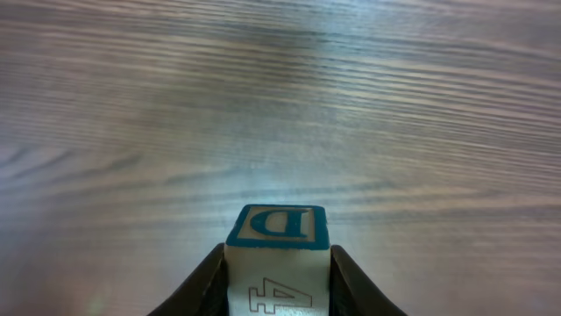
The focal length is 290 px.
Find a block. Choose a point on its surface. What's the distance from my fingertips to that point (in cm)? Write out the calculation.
Where the fingertips would meet: at (277, 261), depth ≈ 9.5 cm
Block: at (277, 255), depth ≈ 7.9 cm
Ahead = object depth - fingertip depth = 7.9 - 9.5 = -1.6 cm
Right of the fingertips ≈ 0.0 cm
Down from the fingertips ≈ -0.7 cm
Distance = √(ahead² + right² + down²) = √((-1.6)² + 0.0² + (-0.7)²) = 1.7 cm
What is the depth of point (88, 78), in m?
0.185
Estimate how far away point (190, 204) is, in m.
0.214
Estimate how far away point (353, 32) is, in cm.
16.7
